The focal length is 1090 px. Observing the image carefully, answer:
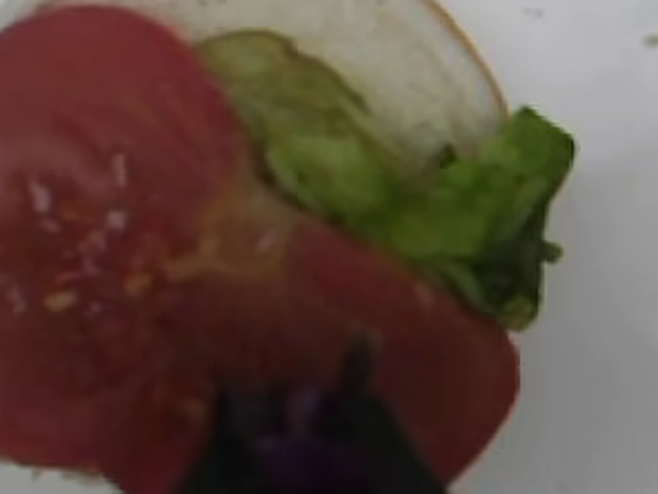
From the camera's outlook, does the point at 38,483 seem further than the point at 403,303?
Yes

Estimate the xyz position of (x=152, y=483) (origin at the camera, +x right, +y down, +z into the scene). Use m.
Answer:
(-0.025, 0.033, 0.151)

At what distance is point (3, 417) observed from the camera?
148 mm

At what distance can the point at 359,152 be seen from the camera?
14.7 centimetres

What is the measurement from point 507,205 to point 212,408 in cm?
4.8

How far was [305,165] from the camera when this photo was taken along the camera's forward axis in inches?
5.82

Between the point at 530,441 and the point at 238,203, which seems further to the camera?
the point at 530,441

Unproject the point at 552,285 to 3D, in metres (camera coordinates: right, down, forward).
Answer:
(0.037, 0.006, 0.182)

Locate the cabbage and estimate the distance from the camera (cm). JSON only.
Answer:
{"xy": [496, 205], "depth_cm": 14.5}

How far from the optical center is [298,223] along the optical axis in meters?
0.146

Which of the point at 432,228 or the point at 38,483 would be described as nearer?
the point at 432,228

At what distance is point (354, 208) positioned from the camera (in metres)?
0.147

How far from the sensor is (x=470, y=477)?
191 mm

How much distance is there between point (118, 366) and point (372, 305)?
0.035m

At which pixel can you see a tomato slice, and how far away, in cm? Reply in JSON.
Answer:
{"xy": [65, 243], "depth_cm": 14.5}

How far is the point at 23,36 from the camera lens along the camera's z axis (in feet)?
0.478

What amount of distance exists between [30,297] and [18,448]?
0.021 meters

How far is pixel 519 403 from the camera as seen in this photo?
0.188m

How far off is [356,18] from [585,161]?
0.049 meters
